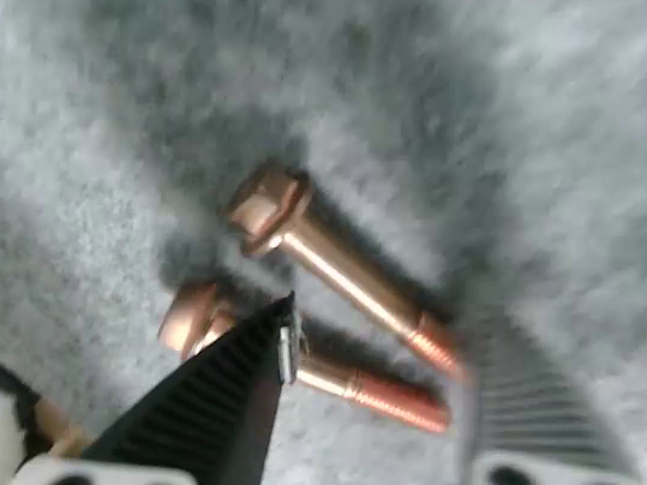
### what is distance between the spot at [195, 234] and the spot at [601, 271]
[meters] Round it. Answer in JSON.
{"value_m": 0.09}

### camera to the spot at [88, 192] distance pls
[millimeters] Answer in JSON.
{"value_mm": 119}

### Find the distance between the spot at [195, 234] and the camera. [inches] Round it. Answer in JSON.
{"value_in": 5}

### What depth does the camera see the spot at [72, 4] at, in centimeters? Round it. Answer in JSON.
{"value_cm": 10}

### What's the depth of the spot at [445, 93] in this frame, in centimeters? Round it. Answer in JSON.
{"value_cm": 10}

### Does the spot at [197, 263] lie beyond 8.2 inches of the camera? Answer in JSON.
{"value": false}

